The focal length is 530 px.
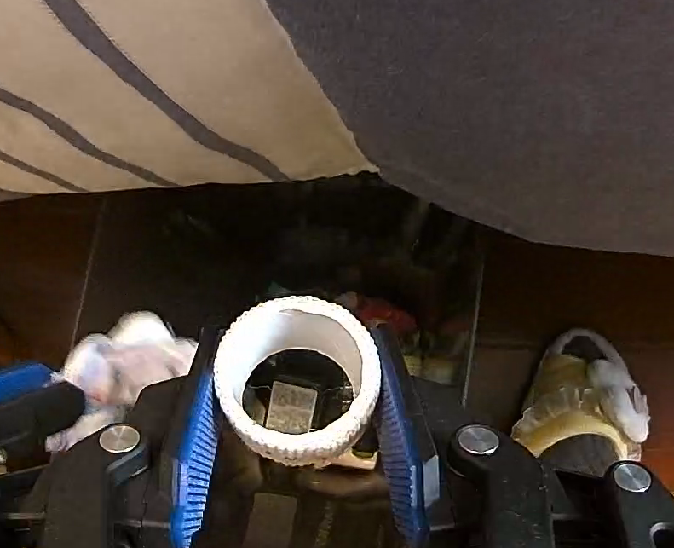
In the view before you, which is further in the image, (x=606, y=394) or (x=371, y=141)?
(x=606, y=394)

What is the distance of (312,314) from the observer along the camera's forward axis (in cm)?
10.9

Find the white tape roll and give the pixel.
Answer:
[297,379]

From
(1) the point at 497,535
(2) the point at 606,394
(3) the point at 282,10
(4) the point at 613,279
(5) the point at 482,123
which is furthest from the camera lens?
(4) the point at 613,279

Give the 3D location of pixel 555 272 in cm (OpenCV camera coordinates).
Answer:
(19.0, 0.2, 42.9)

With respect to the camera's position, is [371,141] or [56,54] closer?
[56,54]

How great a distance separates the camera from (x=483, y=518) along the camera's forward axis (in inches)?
2.43

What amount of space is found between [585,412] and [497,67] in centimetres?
31.3

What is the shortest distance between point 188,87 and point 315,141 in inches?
1.95

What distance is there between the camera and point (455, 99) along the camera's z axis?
0.346 ft

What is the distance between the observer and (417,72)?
0.098m

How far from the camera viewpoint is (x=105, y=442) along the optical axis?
0.074m

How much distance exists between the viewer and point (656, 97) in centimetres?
8.5

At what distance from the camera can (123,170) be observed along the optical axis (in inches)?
7.72

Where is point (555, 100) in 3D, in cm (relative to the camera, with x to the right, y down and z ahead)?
(4.5, -3.4, 9.6)

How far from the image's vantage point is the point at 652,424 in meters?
0.395

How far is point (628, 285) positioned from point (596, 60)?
403mm
